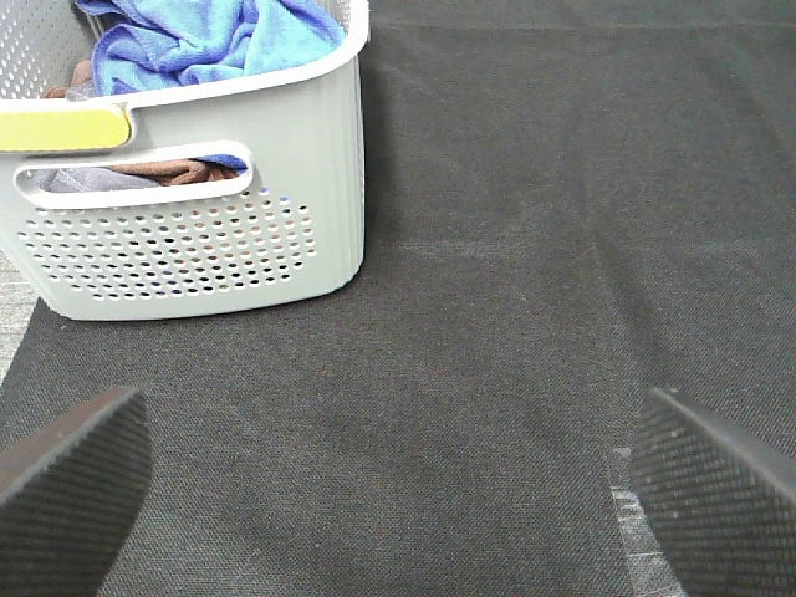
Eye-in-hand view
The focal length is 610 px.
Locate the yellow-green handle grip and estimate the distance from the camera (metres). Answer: (x=62, y=128), 0.289 m
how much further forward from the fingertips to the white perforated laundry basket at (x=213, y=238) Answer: 0.256 m
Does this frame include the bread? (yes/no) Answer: no
